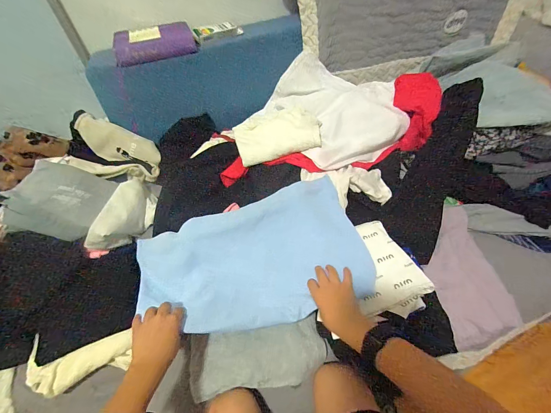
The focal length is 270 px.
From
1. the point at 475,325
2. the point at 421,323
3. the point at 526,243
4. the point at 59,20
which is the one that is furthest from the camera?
the point at 59,20

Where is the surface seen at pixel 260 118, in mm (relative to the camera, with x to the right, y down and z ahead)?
(-43, -247, 750)

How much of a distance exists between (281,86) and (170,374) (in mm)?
722

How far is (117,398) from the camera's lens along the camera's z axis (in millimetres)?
316

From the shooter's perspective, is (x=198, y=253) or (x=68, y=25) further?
(x=68, y=25)

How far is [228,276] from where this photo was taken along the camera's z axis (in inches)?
21.05

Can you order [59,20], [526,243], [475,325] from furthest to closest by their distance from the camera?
[59,20]
[526,243]
[475,325]

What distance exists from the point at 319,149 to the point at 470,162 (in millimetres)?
379

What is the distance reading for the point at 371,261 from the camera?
51.5 cm

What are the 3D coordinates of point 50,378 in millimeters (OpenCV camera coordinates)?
(-421, 322, 500)

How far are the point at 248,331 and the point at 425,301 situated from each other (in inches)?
12.39

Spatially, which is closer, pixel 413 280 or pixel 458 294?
pixel 413 280

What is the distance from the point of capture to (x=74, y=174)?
2.068 ft

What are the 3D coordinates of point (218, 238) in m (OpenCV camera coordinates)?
(-0.121, 0.067, 0.566)

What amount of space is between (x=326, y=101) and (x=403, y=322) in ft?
1.778

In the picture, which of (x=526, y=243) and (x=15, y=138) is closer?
(x=526, y=243)

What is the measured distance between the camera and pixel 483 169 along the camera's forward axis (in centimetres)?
66.2

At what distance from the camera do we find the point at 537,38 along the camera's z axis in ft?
2.691

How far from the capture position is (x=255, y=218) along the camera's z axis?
0.589 meters

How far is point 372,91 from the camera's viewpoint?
698mm

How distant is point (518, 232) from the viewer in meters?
0.613

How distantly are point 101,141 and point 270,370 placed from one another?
68.7 cm

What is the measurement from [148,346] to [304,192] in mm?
398
